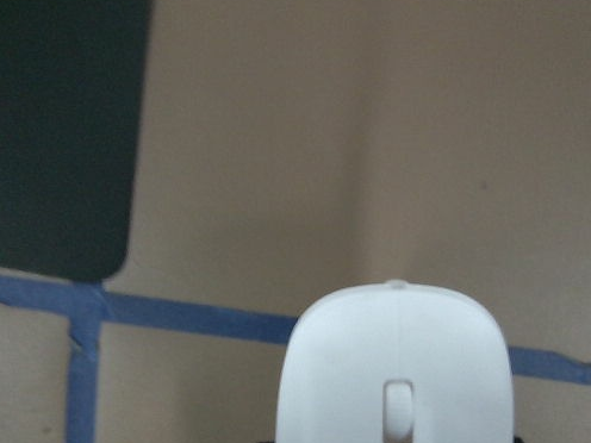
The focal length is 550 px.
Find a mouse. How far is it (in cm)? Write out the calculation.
Pixel: (394, 437)
Opposite edges: (277, 416), (512, 416)
Size in pixels = 512 − 277 = 235 px
Real size ≈ 5.7 cm
Depth = focal length × real size ÷ size in pixels = 550 × 5.7 ÷ 235 = 13.3 cm
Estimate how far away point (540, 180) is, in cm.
17.6
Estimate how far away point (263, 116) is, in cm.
16.9
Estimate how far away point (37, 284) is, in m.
0.176
